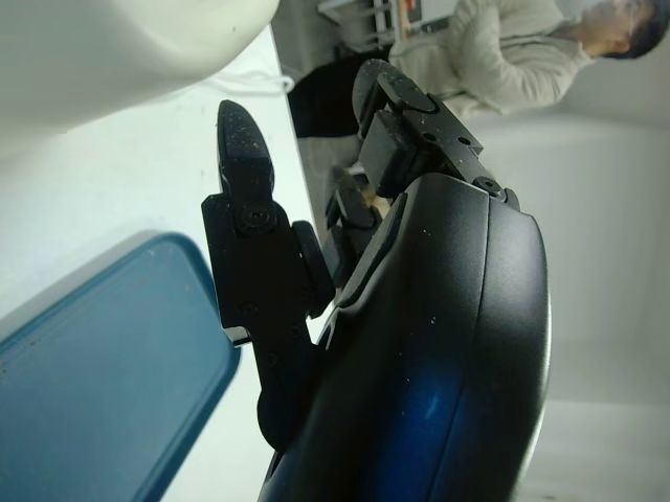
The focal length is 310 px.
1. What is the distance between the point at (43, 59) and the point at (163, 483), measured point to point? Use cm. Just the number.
27
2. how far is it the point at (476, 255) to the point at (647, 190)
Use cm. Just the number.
346
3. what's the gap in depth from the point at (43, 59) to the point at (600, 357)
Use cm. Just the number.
276
